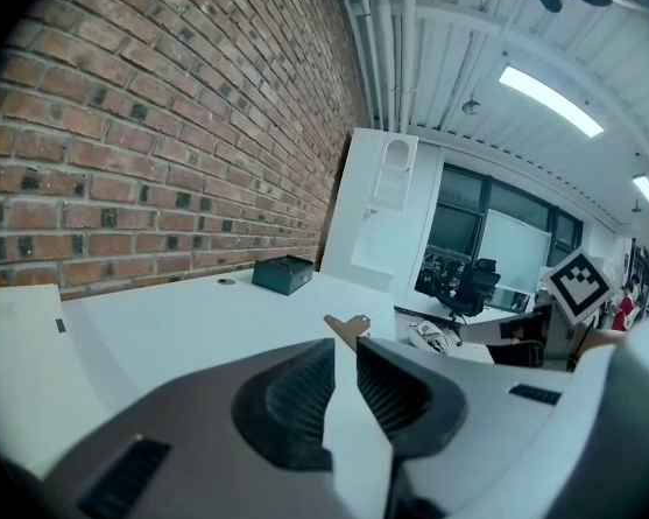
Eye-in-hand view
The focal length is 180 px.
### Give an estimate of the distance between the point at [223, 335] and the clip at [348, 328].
Roughly 28 centimeters

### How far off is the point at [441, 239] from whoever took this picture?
Roughly 253 centimeters

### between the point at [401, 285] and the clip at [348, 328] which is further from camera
The point at [401, 285]

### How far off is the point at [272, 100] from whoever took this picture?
Roughly 55 centimeters

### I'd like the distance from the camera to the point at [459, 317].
Roughly 211 centimeters

